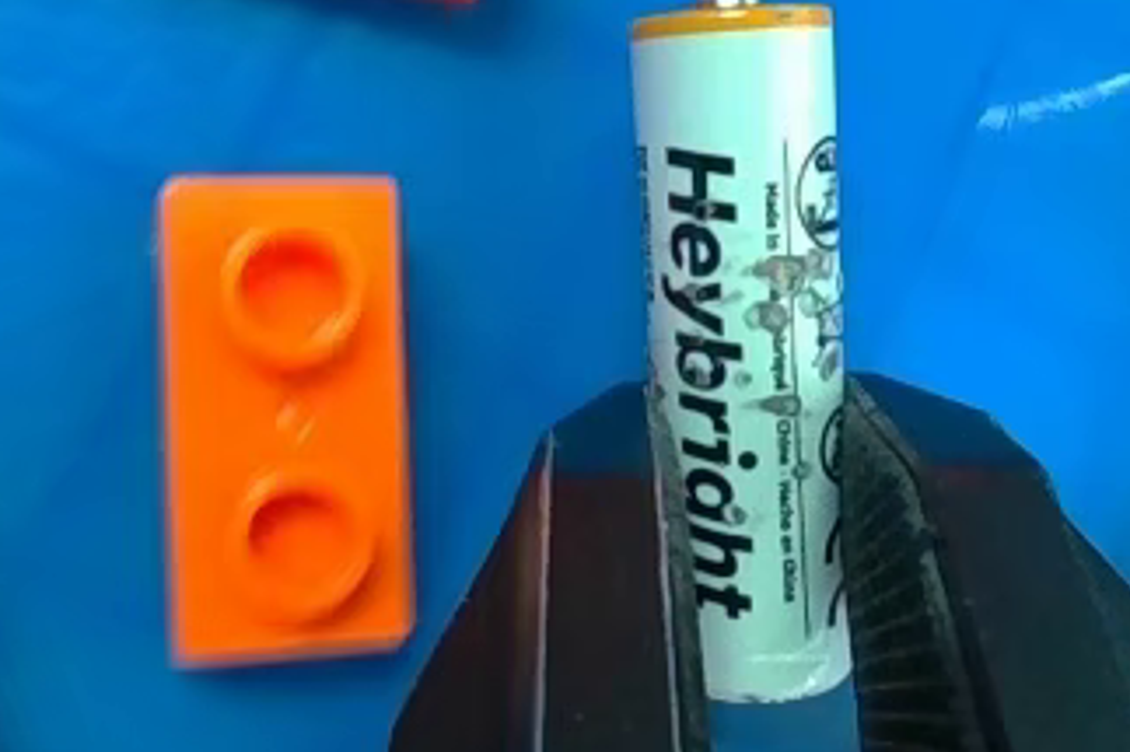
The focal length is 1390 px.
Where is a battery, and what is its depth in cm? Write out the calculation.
Pixel: (732, 75)
Edges: (651, 350), (840, 342)
Apparent span = √((840 - 651)² + (350 - 342)²) = 189 px
Actual span ≈ 1.3 cm
Distance = focal length · actual span / apparent span = 1390 · 1.3 / 189 = 9.6 cm
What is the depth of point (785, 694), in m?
0.098
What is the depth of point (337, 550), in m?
0.100
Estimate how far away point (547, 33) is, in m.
0.118
